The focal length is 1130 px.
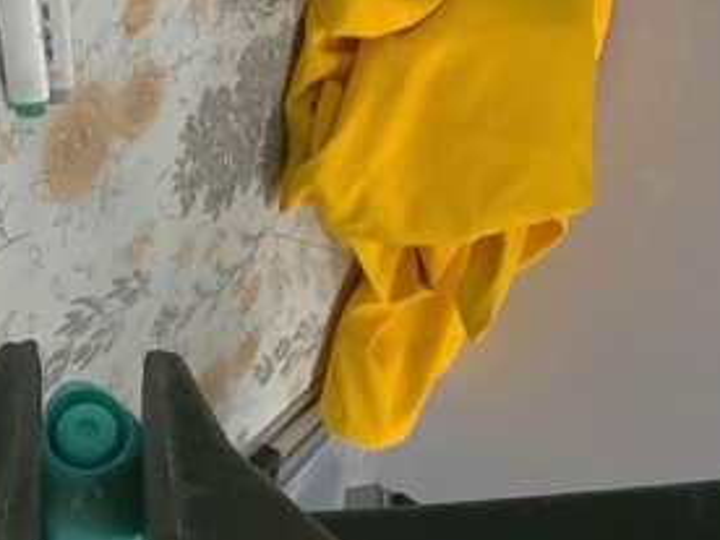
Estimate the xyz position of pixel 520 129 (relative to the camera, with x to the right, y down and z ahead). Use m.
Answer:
(0.079, -0.073, 0.607)

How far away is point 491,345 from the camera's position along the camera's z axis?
2.756ft

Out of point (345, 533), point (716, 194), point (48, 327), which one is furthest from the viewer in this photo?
point (716, 194)

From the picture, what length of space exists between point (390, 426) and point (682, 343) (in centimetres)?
19.7

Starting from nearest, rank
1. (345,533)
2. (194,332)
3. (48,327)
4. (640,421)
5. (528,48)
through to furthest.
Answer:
(345,533), (48,327), (194,332), (528,48), (640,421)

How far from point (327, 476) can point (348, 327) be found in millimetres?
139

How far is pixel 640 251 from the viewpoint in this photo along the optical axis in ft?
2.550

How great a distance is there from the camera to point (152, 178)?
455 mm

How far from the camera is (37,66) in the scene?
13.25 inches

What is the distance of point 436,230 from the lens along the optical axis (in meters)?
0.592

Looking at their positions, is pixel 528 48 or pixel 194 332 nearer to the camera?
pixel 194 332

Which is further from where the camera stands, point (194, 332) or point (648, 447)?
point (648, 447)

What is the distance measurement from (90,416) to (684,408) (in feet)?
2.377

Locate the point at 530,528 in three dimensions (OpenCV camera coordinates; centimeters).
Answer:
(2.4, 3.9, 17.9)

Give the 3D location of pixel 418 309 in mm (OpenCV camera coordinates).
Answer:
(33, 24, 735)

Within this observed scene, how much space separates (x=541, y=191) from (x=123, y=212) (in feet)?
0.816

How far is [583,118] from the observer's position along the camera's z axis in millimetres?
642

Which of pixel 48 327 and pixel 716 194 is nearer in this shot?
pixel 48 327

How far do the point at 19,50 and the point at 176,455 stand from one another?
26.1 centimetres

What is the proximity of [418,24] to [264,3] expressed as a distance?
99 millimetres

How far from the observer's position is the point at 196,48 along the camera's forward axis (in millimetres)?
455

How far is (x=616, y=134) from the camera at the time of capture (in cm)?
75.6

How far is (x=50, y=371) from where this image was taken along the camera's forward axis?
0.399ft
